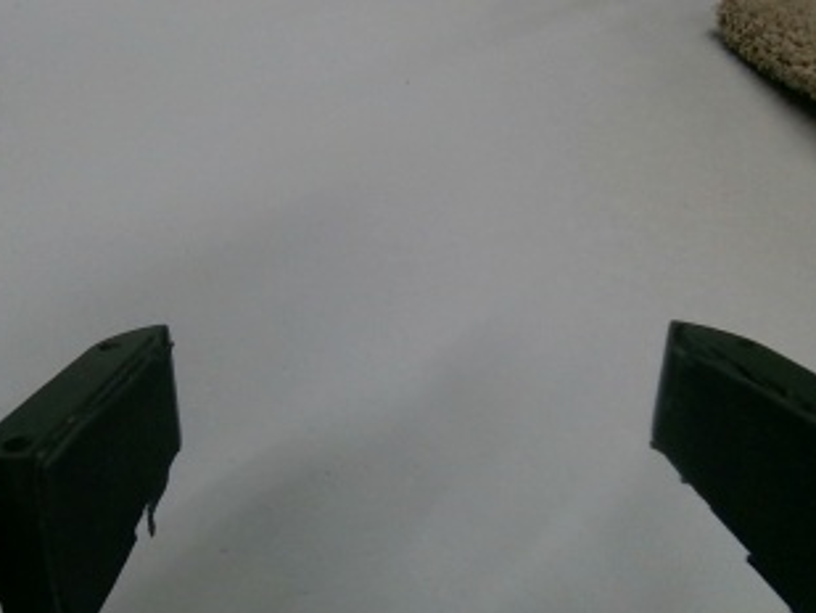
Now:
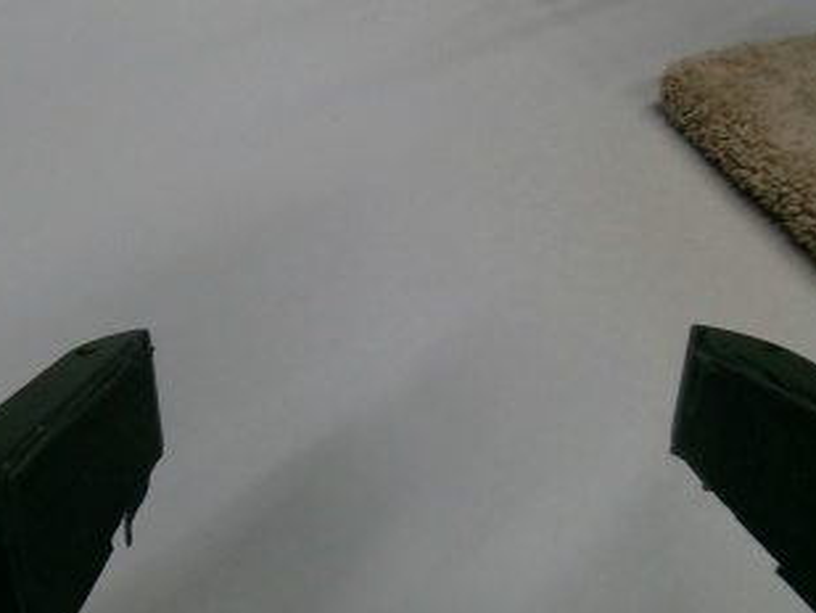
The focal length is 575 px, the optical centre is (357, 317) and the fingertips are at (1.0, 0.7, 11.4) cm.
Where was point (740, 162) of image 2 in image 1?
[792, 60]
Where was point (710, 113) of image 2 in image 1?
[764, 26]
